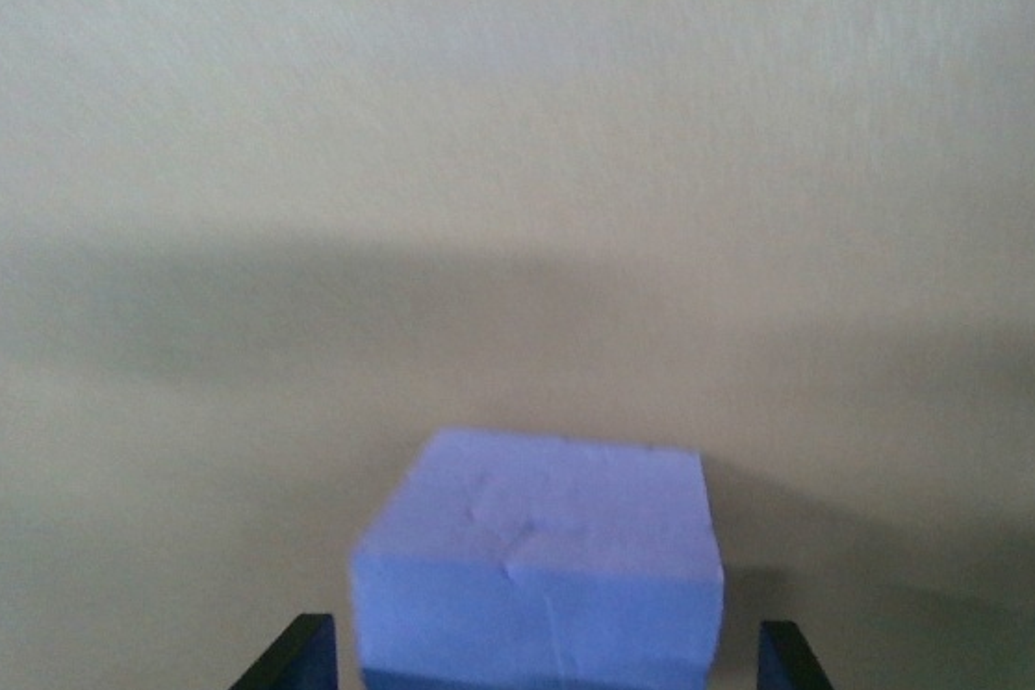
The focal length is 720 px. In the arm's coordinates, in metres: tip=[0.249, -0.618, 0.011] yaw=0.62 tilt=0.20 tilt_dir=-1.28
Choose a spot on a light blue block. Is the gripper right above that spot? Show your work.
Light blue block: pixel (540, 581)
Going straight down, the gripper lands at: (548, 656)
Offset right in the picture ≈ 0.005 m
Offset up in the picture ≈ 0.041 m
Picture right, in the arm's axes = (cos(yaw), sin(yaw)) = (cos(0.62), sin(0.62)) = (0.814, 0.581)
Picture up, in the arm's axes = (-sin(yaw), cos(yaw)) = (-0.581, 0.814)
Move = offset right * picture right + offset up * picture up = 0.005 * (0.814, 0.581) + 0.041 * (-0.581, 0.814) = (-0.020, 0.036) m
Target = tip + move = (0.249, -0.618) + (-0.020, 0.036) = (0.229, -0.582) m
Distance to move = sqrt((-0.020)^2 + 0.036^2) = 0.041 m
Lined up (within 0.02 m)? 0.041 >= 0.02, so no
